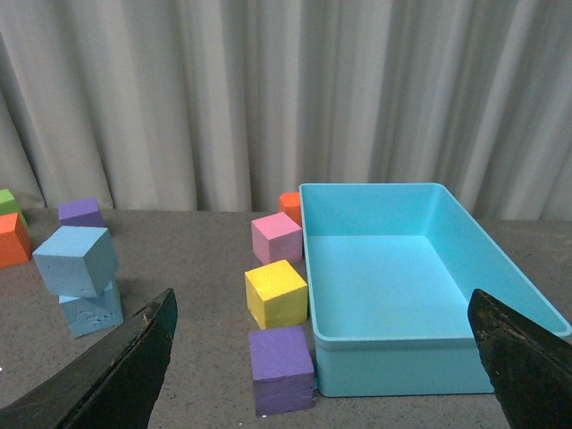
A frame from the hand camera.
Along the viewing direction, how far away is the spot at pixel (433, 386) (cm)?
36.3cm

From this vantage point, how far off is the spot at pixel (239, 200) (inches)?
28.4in

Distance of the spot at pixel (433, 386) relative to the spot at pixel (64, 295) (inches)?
16.7in

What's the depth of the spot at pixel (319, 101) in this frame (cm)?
66.0cm

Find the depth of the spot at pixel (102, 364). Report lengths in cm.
6.9cm

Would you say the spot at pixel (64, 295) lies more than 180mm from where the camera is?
yes

